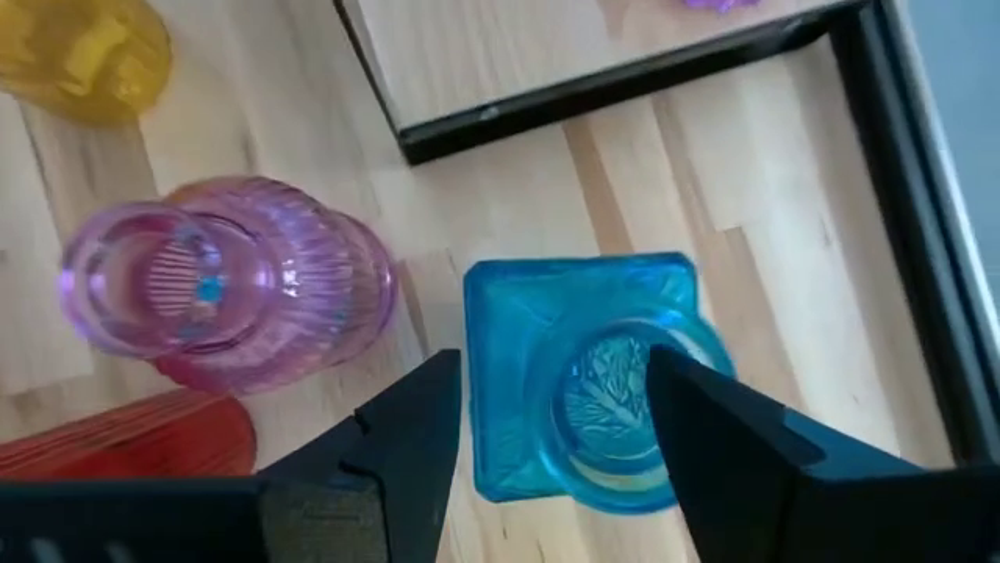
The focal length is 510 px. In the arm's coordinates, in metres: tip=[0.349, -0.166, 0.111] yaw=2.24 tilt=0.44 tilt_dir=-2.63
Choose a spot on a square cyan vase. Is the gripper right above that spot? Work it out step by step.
Square cyan vase: at (567, 318)
Spot straight below the gripper: (548, 360)
Gap right in the image ≈ 0.006 m
Gap up in the image ≈ 0.011 m
Image right, in the arm's axes = (cos(yaw), sin(yaw)) = (cos(2.24), sin(2.24)) = (-0.620, 0.784)
Image up, in the arm's axes = (-sin(yaw), cos(yaw)) = (-0.784, -0.620)
Move = gap right · image right + gap up · image up = 0.006 · (-0.620, 0.784) + 0.011 · (-0.784, -0.620) = (-0.012, -0.002) m
New position = tip + move = (0.349, -0.166) + (-0.012, -0.002) = (0.337, -0.168) m
Length of the move = √((-0.012)² + (-0.002)²) = 0.012 m
Lined up (within 0.02 m)? 0.012 < 0.02, so yes
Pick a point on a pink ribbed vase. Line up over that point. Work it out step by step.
Pink ribbed vase: at (227, 282)
Spot straight below the gripper: (548, 360)
Gap right in the image ≈ -0.068 m
Gap up in the image ≈ 0.017 m
Image right, in the arm's axes = (cos(yaw), sin(yaw)) = (cos(2.24), sin(2.24)) = (-0.620, 0.784)
Image up, in the arm's axes = (-sin(yaw), cos(yaw)) = (-0.784, -0.620)
Move = gap right · image right + gap up · image up = -0.068 · (-0.620, 0.784) + 0.017 · (-0.784, -0.620) = (0.029, -0.064) m
New position = tip + move = (0.349, -0.166) + (0.029, -0.064) = (0.378, -0.230) m
Length of the move = √(0.029² + (-0.064)²) = 0.070 m
Lined up already (within 0.02 m)? 0.070 ≥ 0.02, so no
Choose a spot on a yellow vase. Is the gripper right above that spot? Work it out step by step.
Yellow vase: at (85, 47)
Spot straight below the gripper: (548, 360)
Gap right in the image ≈ -0.154 m
Gap up in the image ≈ 0.102 m
Image right, in the arm's axes = (cos(yaw), sin(yaw)) = (cos(2.24), sin(2.24)) = (-0.620, 0.784)
Image up, in the arm's axes = (-sin(yaw), cos(yaw)) = (-0.784, -0.620)
Move = gap right · image right + gap up · image up = -0.154 · (-0.620, 0.784) + 0.102 · (-0.784, -0.620) = (0.016, -0.184) m
New position = tip + move = (0.349, -0.166) + (0.016, -0.184) = (0.365, -0.350) m
Length of the move = √(0.016² + (-0.184)²) = 0.185 m
Lined up (within 0.02 m)? 0.185 ≥ 0.02, so no
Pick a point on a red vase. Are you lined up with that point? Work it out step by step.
Red vase: at (178, 435)
Spot straight below the gripper: (548, 360)
Gap right in the image ≈ -0.119 m
Gap up in the image ≈ -0.031 m
Image right, in the arm's axes = (cos(yaw), sin(yaw)) = (cos(2.24), sin(2.24)) = (-0.620, 0.784)
Image up, in the arm's axes = (-sin(yaw), cos(yaw)) = (-0.784, -0.620)
Move = gap right · image right + gap up · image up = -0.119 · (-0.620, 0.784) + (-0.031) · (-0.784, -0.620) = (0.098, -0.074) m
New position = tip + move = (0.349, -0.166) + (0.098, -0.074) = (0.447, -0.240) m
Length of the move = √(0.098² + (-0.074)²) = 0.123 m
Lined up (within 0.02 m)? 0.123 ≥ 0.02, so no
